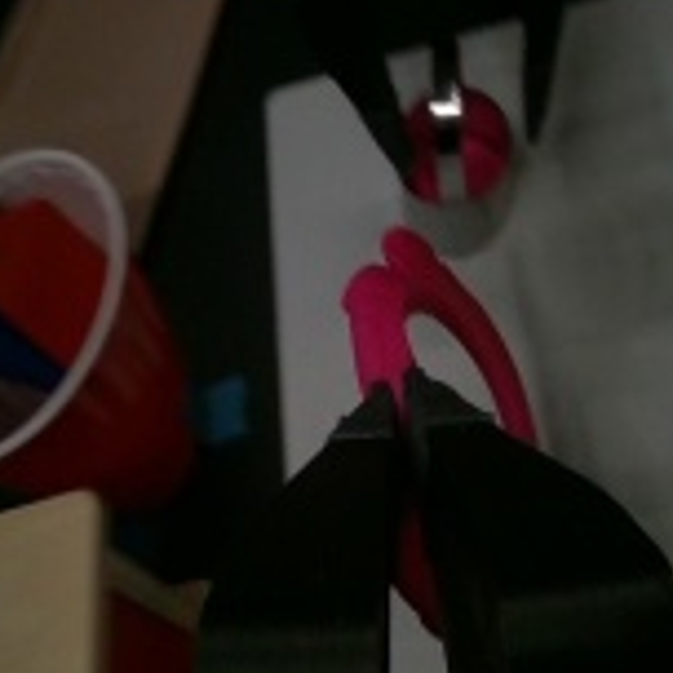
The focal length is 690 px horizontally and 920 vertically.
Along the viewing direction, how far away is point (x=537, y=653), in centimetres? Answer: 7.1 centimetres.
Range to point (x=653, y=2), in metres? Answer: 0.349 metres.
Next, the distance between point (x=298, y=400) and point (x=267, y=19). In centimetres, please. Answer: 18.8 centimetres.
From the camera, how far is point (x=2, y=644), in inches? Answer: 8.0 inches.
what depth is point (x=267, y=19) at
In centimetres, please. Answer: 41.0 centimetres.
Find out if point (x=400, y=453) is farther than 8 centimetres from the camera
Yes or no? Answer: Yes.
